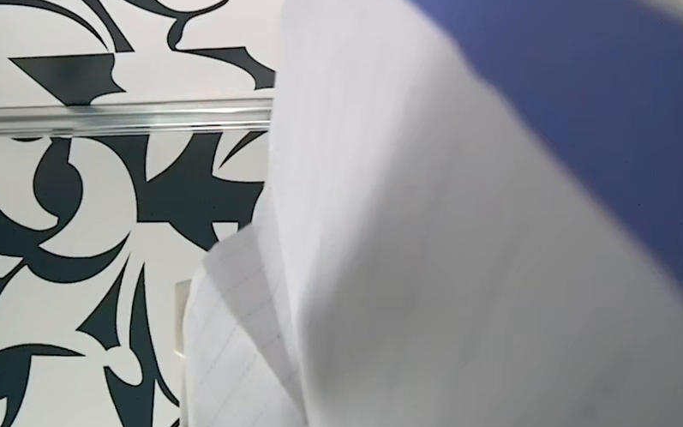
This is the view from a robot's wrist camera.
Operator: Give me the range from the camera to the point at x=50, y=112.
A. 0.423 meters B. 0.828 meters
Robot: B.
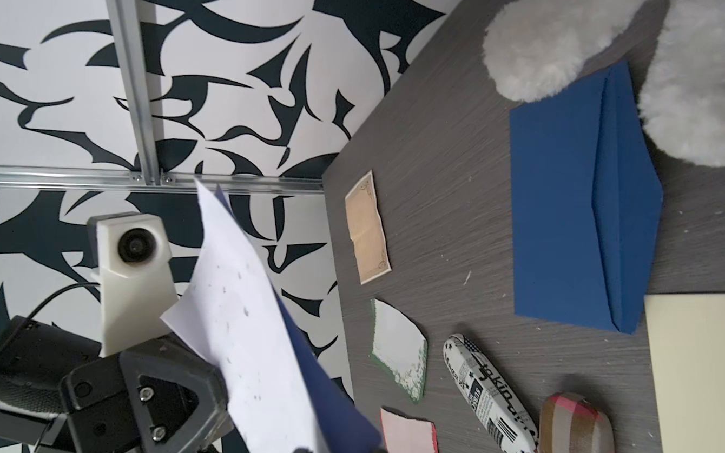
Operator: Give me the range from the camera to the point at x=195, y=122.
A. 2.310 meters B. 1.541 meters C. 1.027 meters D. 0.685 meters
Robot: D.
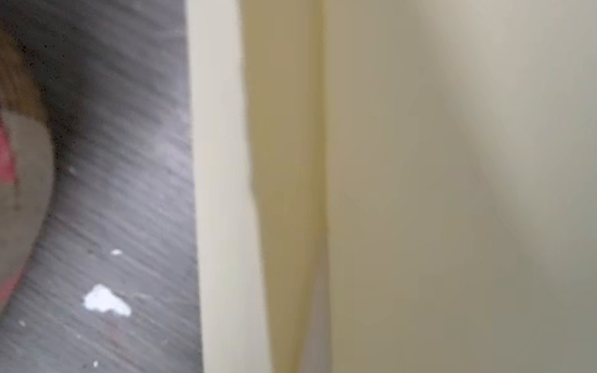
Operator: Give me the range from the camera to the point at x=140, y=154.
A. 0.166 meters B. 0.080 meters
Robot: B.
